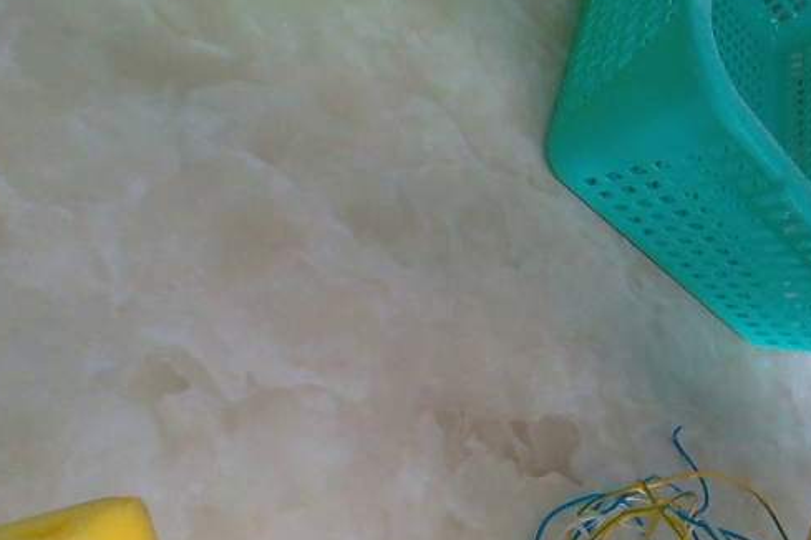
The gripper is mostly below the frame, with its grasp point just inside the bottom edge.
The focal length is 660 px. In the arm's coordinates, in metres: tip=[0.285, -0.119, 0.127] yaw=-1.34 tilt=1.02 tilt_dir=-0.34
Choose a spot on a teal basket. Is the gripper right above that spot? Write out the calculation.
Teal basket: pixel (748, 121)
Going straight down, the gripper lands at: (196, 529)
Gap right in the image ~ 0.116 m
Gap up in the image ~ 0.125 m
Image right, in the arm's axes = (cos(yaw), sin(yaw)) = (cos(-1.34), sin(-1.34)) = (0.229, -0.973)
Image up, in the arm's axes = (-sin(yaw), cos(yaw)) = (0.973, 0.229)
Move = gap right * image right + gap up * image up = 0.116 * (0.229, -0.973) + 0.125 * (0.973, 0.229) = (0.148, -0.084) m
Target = tip + move = (0.285, -0.119) + (0.148, -0.084) = (0.433, -0.203) m
Length of the move = sqrt(0.148**2 + (-0.084)**2) = 0.170 m
Lined up (within 0.02 m)? 0.170 >= 0.02, so no
